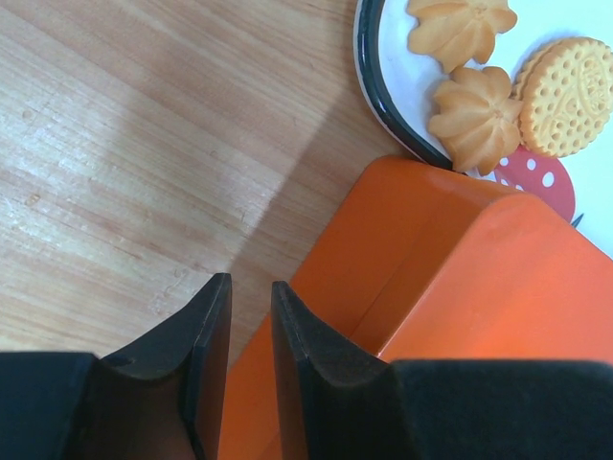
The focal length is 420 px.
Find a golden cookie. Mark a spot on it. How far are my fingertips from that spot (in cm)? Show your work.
Where the fingertips would meet: at (247, 286), depth ≈ 14.9 cm
Golden cookie: at (571, 85), depth ≈ 16.6 cm
Ahead = object depth - fingertip depth = 16.6 - 14.9 = 1.7 cm
Right of the fingertips ≈ 13.1 cm
Down from the fingertips ≈ -7.9 cm
Distance = √(ahead² + right² + down²) = √(1.7² + 13.1² + (-7.9)²) = 15.4 cm
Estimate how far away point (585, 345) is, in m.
0.152
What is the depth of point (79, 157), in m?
0.140
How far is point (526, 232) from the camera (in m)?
0.128
